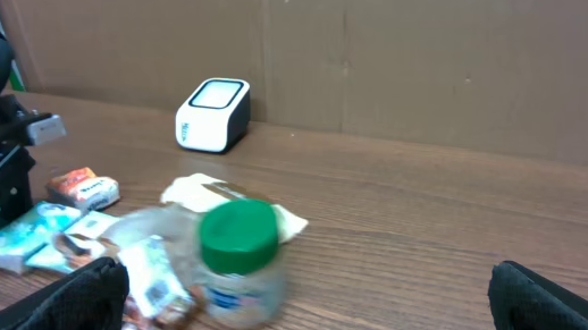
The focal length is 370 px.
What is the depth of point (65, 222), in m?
0.369
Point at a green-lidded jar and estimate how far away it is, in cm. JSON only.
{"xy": [242, 259], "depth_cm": 25.8}
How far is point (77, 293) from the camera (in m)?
0.074
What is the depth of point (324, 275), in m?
0.350
